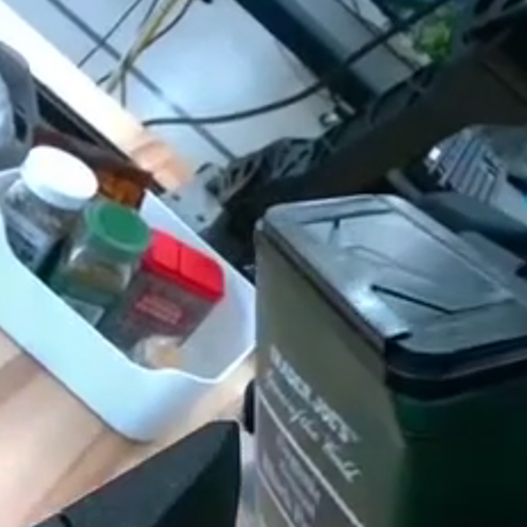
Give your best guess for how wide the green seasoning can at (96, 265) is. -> 4 cm or so.
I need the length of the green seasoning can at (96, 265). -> I'd guess 7 cm.
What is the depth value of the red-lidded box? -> Estimated at 53 cm.
